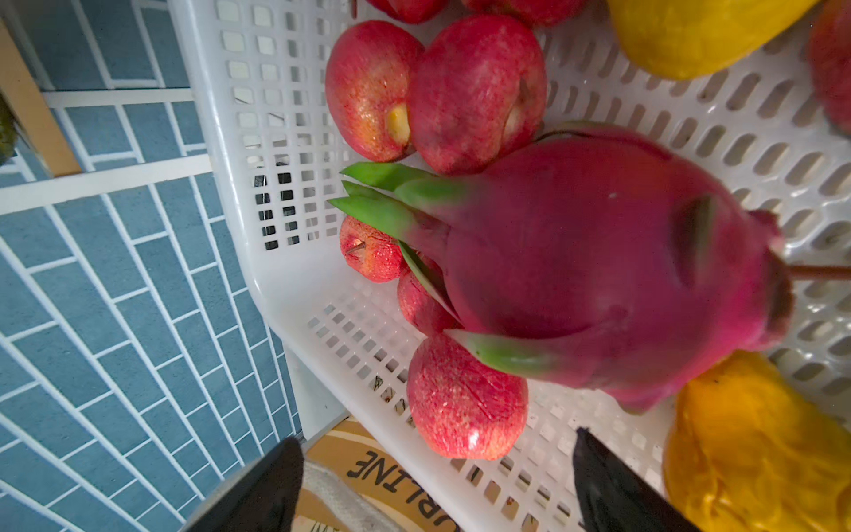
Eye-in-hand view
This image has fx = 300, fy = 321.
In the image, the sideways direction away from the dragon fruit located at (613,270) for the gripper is left.
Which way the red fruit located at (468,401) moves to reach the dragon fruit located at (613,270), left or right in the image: right.
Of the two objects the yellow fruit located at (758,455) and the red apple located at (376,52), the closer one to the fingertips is the yellow fruit.
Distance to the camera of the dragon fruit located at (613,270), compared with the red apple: closer.
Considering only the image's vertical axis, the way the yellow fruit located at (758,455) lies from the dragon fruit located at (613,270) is down.
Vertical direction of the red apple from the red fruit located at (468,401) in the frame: up
